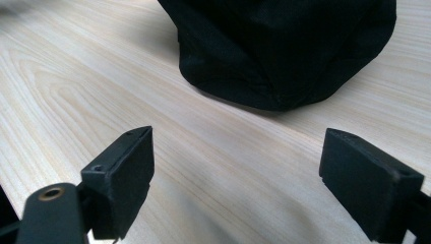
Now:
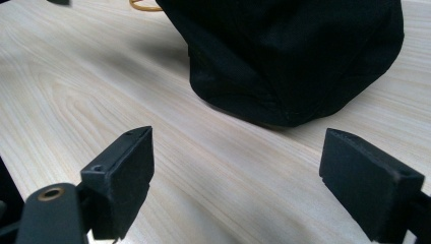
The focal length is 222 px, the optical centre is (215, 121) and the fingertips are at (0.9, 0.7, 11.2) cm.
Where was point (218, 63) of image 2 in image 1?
[207, 45]
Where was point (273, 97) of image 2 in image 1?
[264, 80]
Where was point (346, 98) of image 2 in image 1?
[337, 82]
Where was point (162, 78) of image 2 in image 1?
[150, 65]
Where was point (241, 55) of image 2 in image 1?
[231, 36]
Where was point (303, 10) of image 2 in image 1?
out of view
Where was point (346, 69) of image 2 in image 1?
[337, 52]
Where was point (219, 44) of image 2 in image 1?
[208, 25]
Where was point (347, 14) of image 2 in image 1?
out of view
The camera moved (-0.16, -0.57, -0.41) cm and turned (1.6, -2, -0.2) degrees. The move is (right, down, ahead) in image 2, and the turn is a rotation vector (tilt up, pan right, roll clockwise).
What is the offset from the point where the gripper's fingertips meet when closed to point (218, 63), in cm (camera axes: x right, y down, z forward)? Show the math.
In image 1: (207, 45)
Lens distortion: small
Without the rotation = (207, 45) rotated by (-1.6, 2, 0.2) degrees = (215, 52)
Shift in y = 52 - 63 = -11 px
Pixels from centre = 52 - 121 = -69 px
Depth = (focal length × move down - pixels from centre × move ahead) / shift = (222 × (-0.57) - (-69) × (-0.41)) / (-11) = (-126.54 - 28.29) / (-11) = -154.83 / (-11) = 14.1 cm
Right of the camera = (x - centre x) × depth / focal length = (218 - 215) × 14.1 / 222 = 0.2 cm
Down from the camera = (y - centre y) × depth / focal length = (63 - 121) × 14.1 / 222 = -3.7 cm
Offset = (right, down, depth) - fingertips = (0.2, -3.7, 14.1) - (0.9, 0.7, 11.2) = (-0.7, -4.4, 2.9) cm
Between the fingers? no
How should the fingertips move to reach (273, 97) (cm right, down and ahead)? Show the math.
In image 1: (264, 80)
Lens distortion: small, but the parallax is too slight for a reliable depth
Depth ≈ 14.4 cm
Right of the camera = (x - centre x) × depth / focal length = (273 - 215) × 14.4 / 222 = 3.8 cm
Down from the camera = (y - centre y) × depth / focal length = (97 - 121) × 14.4 / 222 = -1.6 cm
Offset = (right, down, depth) - fingertips = (3.8, -1.6, 14.4) - (0.9, 0.7, 11.2) = (2.9, -2.3, 3.2) cm
Between the fingers? no
